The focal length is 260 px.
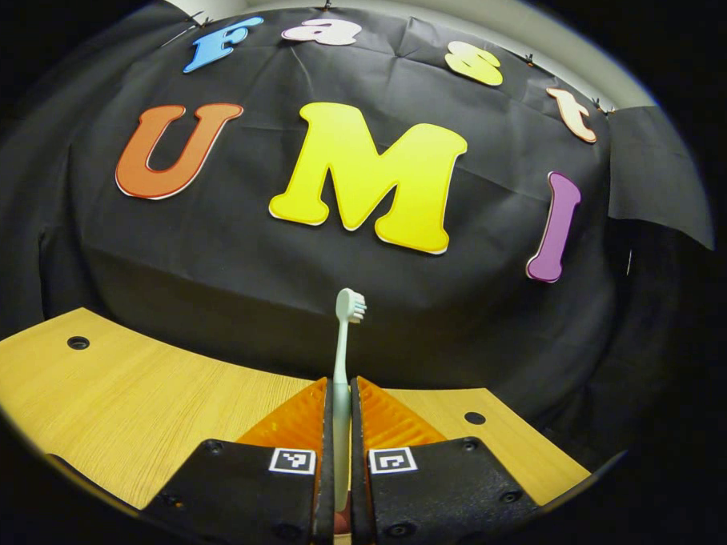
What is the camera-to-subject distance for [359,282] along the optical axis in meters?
0.451

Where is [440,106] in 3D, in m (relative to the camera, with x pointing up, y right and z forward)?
(0.416, 0.181, 0.438)

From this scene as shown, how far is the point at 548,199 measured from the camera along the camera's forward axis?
466 millimetres

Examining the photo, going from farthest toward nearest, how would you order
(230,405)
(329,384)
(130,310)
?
(130,310)
(230,405)
(329,384)

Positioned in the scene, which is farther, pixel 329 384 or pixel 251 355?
pixel 251 355

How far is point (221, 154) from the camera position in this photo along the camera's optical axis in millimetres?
377

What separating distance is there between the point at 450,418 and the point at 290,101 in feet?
2.583

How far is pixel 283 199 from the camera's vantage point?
40.9 cm

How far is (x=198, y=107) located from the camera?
13.77 inches

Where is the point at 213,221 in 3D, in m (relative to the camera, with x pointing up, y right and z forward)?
(0.105, -0.264, 0.390)

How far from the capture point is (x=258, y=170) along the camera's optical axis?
396 mm

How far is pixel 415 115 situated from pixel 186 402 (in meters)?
0.717

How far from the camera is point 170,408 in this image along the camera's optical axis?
0.236 meters

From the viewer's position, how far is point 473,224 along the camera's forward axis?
473 millimetres

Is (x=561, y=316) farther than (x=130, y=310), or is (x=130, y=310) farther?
(x=561, y=316)

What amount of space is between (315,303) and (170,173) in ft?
1.355

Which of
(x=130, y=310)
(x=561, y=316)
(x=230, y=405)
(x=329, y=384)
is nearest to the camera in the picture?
(x=329, y=384)

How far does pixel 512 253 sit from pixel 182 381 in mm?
689

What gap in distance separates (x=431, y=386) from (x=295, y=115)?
2.361 feet

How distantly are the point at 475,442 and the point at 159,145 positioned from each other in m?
0.652

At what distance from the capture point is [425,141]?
1.438 ft

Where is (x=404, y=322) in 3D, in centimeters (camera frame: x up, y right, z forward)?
(-10.8, 8.0, 47.8)

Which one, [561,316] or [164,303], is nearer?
[164,303]
